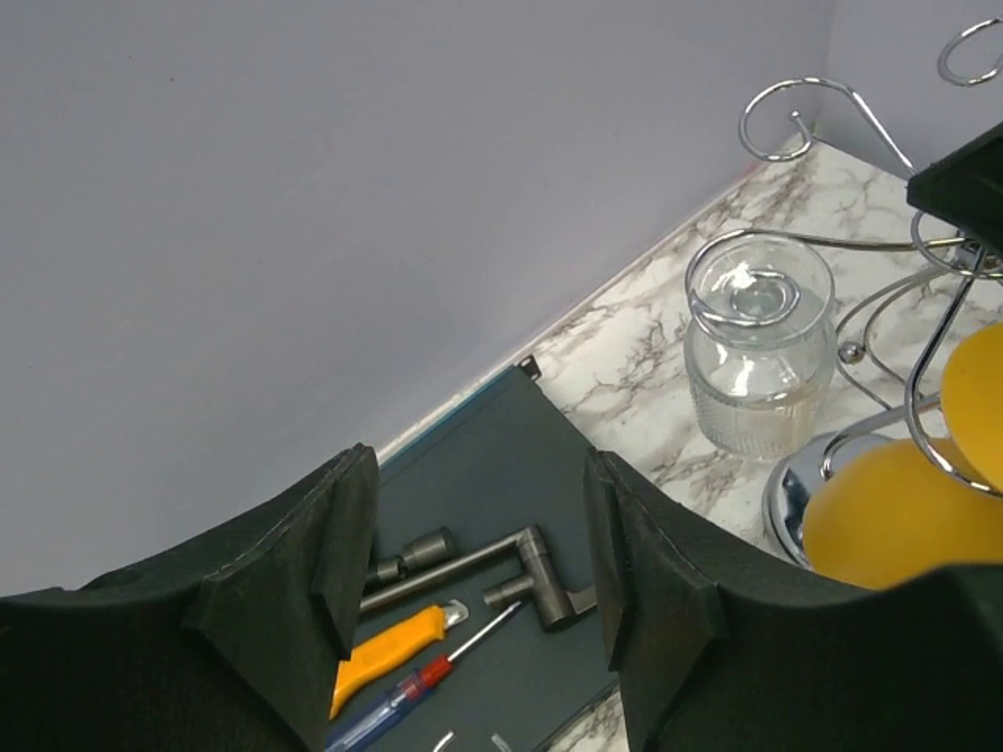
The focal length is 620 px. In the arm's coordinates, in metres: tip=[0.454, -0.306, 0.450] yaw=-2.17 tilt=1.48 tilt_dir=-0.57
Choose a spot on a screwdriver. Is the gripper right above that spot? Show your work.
Screwdriver: pixel (412, 690)
Where the gripper would land: (631, 696)
Offset right in the image ≈ -0.164 m
Offset up in the image ≈ 0.003 m
Image right, in the arm's axes = (cos(yaw), sin(yaw)) = (cos(-2.17), sin(-2.17)) = (-0.564, -0.826)
Image up, in the arm's axes = (-sin(yaw), cos(yaw)) = (0.826, -0.564)
Move = offset right * image right + offset up * image up = -0.164 * (-0.564, -0.826) + 0.003 * (0.826, -0.564) = (0.095, 0.134) m
Target = tip + move = (0.454, -0.306) + (0.095, 0.134) = (0.549, -0.172) m
Distance to move = sqrt(0.095^2 + 0.134^2) = 0.164 m
Lined up (within 0.02 m)? 0.164 >= 0.02, so no
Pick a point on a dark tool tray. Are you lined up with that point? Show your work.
Dark tool tray: pixel (496, 470)
Where the gripper would land: (631, 696)
Offset right in the image ≈ -0.100 m
Offset up in the image ≈ 0.189 m
Image right, in the arm's axes = (cos(yaw), sin(yaw)) = (cos(-2.17), sin(-2.17)) = (-0.564, -0.826)
Image up, in the arm's axes = (-sin(yaw), cos(yaw)) = (0.826, -0.564)
Move = offset right * image right + offset up * image up = -0.100 * (-0.564, -0.826) + 0.189 * (0.826, -0.564) = (0.213, -0.024) m
Target = tip + move = (0.454, -0.306) + (0.213, -0.024) = (0.667, -0.330) m
Distance to move = sqrt(0.213^2 + (-0.024)^2) = 0.214 m
Lined up (within 0.02 m)? 0.214 >= 0.02, so no
